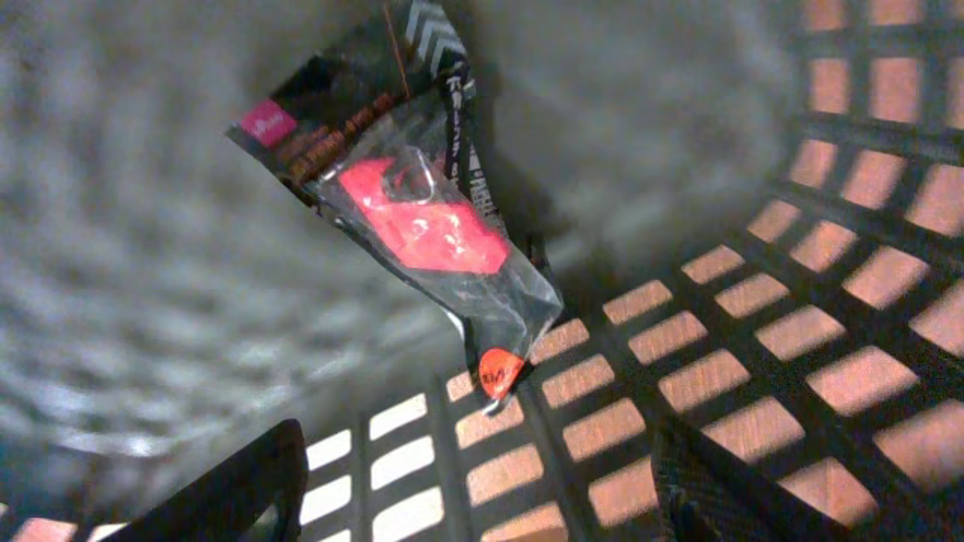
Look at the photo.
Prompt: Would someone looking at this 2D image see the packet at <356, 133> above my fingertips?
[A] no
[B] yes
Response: B

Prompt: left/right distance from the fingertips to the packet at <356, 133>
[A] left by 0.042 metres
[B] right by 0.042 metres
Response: A

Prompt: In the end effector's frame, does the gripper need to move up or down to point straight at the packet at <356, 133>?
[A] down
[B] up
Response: B

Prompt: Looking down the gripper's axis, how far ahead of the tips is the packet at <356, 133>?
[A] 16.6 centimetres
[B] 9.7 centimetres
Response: B

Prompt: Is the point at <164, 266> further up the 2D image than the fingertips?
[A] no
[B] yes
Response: B

